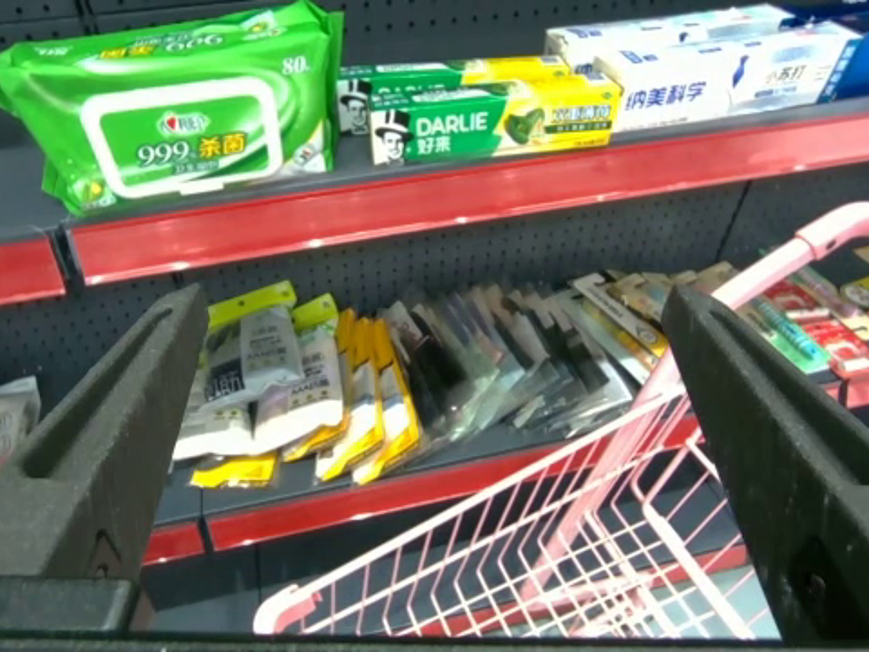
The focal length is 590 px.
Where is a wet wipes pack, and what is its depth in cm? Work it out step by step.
Location: (174, 109)
Edge pixels: (32, 132), (334, 85)
Size in the image = sqrt((334 - 32)**2 + (132 - 85)**2) = 306 px
Real size ~ 18.6 cm
Distance = focal length * real size / size in the image = 590 * 18.6 / 306 = 35.9 cm
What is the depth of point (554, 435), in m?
0.752
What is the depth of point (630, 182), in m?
0.462
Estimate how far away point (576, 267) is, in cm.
93.8
